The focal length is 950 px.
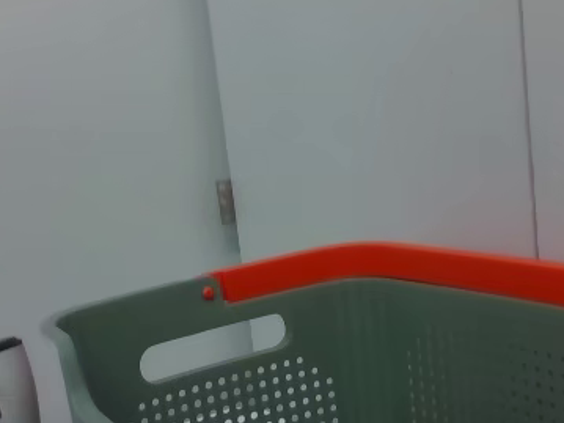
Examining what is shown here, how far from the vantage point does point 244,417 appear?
0.632 meters

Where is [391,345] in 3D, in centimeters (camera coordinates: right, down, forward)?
(7.5, 9.1, 64.5)

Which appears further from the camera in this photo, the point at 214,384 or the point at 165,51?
the point at 165,51

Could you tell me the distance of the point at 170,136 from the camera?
2.756ft

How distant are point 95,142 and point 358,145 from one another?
25.1 cm

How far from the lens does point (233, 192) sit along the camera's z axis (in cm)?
85.3

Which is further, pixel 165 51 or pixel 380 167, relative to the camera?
pixel 165 51

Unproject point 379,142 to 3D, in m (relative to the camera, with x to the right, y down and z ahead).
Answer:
(0.068, -0.048, 0.668)

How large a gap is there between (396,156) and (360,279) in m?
0.088

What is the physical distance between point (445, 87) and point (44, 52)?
0.354 m

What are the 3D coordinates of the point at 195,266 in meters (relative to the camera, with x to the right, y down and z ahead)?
(-0.079, 0.050, 0.868)

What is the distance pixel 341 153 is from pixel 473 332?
0.187 meters

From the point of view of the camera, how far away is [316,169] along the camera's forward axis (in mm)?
737

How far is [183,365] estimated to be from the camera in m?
0.904

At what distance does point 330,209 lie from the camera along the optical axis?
2.404 ft

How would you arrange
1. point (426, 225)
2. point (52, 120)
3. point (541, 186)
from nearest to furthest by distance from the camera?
point (541, 186)
point (426, 225)
point (52, 120)

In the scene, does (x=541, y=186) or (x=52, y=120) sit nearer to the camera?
(x=541, y=186)

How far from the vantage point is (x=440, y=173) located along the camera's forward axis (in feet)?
2.042

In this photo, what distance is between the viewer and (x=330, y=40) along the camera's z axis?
68.9cm

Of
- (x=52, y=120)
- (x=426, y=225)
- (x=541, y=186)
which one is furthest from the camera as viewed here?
(x=52, y=120)

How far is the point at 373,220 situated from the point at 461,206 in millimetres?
92

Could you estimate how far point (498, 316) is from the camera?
1.839 feet

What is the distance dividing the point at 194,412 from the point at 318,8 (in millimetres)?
300
